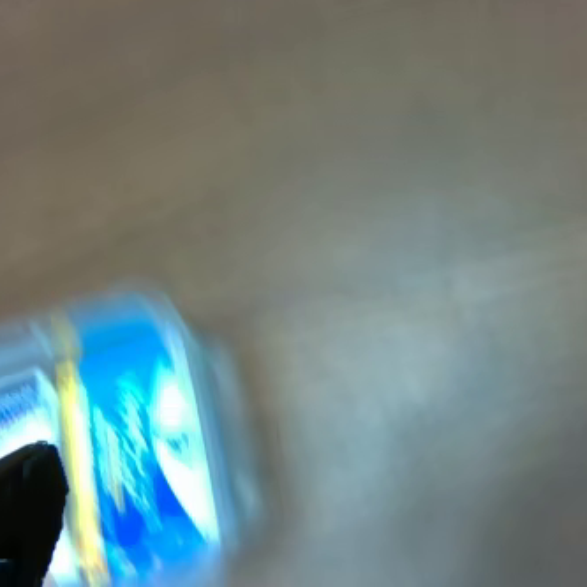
How much reach is still needed along the approach axis to get level with the container @ (131, 429)?
a. 0.17 m
b. 0.12 m
c. 0.25 m
-> a. 0.17 m
Left or right: which way must the jaws travel to line up with the container @ (131, 429)?
a. right
b. left
-> b. left
